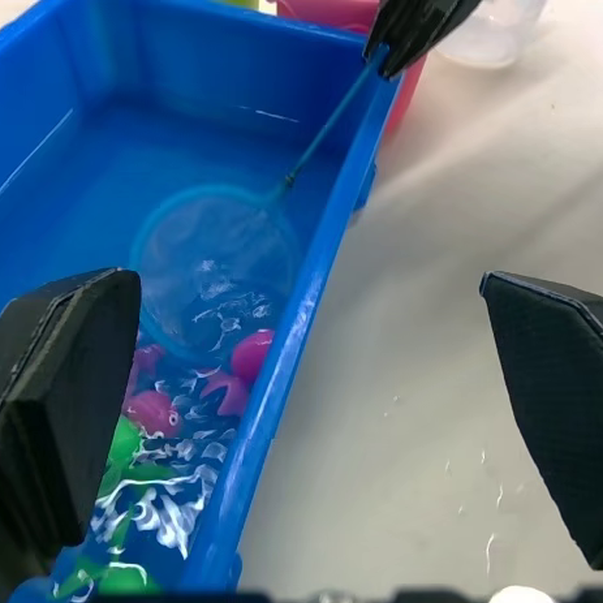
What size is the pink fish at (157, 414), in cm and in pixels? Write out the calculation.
True span ≈ 2.3 cm
Edge pixels: (134, 396), (179, 431)
Apparent span = √((179 - 134)² + (431 - 396)²) = 57 px
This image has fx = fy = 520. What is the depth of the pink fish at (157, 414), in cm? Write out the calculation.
Depth = focal length · true span / apparent span = 520 · 2.3 / 57 = 21.0 cm
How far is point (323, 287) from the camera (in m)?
0.183
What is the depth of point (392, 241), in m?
0.294
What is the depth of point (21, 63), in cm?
26.2
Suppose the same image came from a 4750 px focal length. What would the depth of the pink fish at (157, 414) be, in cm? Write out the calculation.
Depth = focal length · true span / apparent span = 4750 · 2.3 / 57 = 191.7 cm
